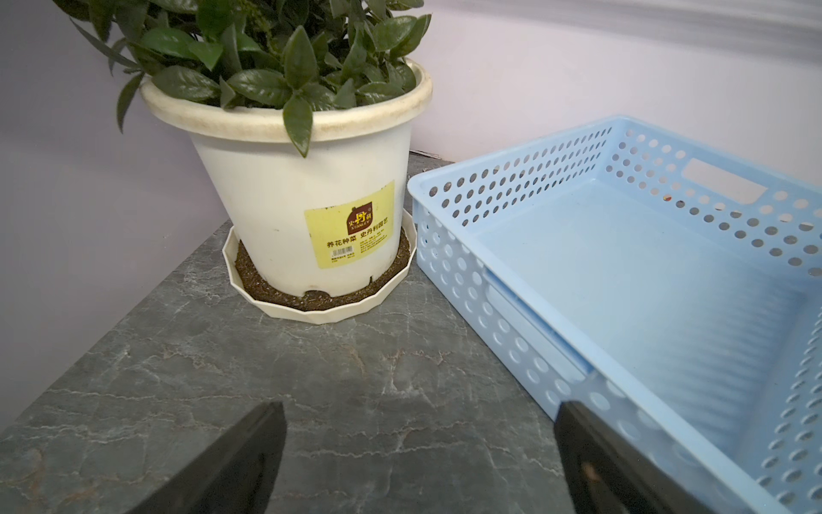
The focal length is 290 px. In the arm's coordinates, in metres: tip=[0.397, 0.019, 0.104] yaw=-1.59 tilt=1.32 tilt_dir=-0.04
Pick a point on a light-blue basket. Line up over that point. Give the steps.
Light-blue basket: pixel (638, 288)
Where the gripper would land: (399, 489)
Offset right in the image ≈ 0.220 m
Offset up in the image ≈ 0.146 m
Image right, in the arm's axes = (cos(yaw), sin(yaw)) = (cos(-1.59), sin(-1.59)) = (-0.019, -1.000)
Image up, in the arm's axes = (-sin(yaw), cos(yaw)) = (1.000, -0.019)
Move = offset right · image right + offset up · image up = 0.220 · (-0.019, -1.000) + 0.146 · (1.000, -0.019) = (0.142, -0.223) m
New position = tip + move = (0.397, 0.019) + (0.142, -0.223) = (0.539, -0.204) m
Length of the move = √(0.142² + (-0.223)²) = 0.264 m
Lined up already (within 0.02 m)? 0.264 ≥ 0.02, so no
